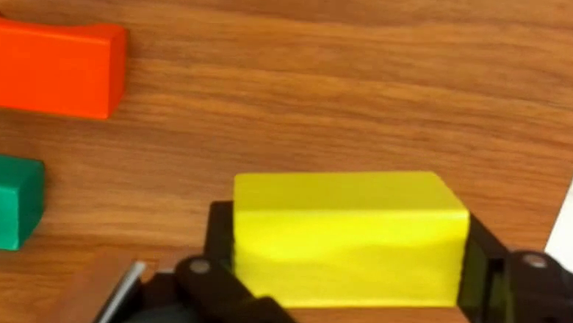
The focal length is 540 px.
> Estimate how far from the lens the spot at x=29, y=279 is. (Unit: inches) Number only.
9.8
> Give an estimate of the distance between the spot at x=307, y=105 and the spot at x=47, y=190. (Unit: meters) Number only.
0.120
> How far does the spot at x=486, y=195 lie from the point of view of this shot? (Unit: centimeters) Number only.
24.3
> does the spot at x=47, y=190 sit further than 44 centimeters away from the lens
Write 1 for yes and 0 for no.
0
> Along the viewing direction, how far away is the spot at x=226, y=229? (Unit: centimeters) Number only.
14.0
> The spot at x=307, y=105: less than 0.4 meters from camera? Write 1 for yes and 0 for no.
1
